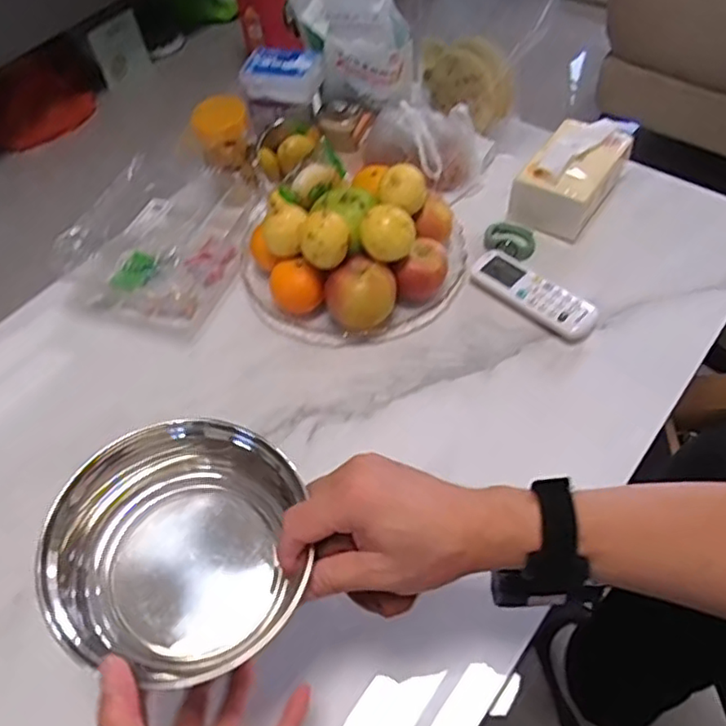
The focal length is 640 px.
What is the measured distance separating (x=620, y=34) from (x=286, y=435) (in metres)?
1.05

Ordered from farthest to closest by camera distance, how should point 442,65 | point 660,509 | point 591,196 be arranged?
point 442,65, point 591,196, point 660,509

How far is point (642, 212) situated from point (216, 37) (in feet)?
4.68

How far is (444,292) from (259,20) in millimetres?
1130

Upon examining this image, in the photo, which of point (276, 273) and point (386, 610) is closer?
point (386, 610)

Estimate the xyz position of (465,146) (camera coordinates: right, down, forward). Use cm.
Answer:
(12.6, -26.6, 78.9)

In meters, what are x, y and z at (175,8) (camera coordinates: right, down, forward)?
(-0.509, -0.964, 1.746)

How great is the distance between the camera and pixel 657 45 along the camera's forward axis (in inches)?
45.75

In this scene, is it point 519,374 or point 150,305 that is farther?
point 150,305

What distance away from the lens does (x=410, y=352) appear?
26.37 inches

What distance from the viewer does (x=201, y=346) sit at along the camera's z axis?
687 millimetres

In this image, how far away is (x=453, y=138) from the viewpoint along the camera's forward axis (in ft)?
2.56

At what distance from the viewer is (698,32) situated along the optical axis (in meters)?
1.11

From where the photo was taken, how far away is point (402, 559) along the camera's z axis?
1.234 feet

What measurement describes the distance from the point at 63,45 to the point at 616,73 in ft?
4.51

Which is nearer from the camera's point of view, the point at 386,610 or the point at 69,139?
the point at 386,610

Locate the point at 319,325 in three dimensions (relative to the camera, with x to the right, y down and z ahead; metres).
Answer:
(-0.047, -0.040, 0.685)

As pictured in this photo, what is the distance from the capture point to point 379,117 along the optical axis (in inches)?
31.18

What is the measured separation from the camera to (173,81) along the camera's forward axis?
176.4cm

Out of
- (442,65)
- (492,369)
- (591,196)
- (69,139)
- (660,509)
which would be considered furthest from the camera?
(69,139)

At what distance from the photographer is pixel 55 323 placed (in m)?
0.72

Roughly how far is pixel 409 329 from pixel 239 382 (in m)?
0.19

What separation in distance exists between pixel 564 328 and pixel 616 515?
1.020ft
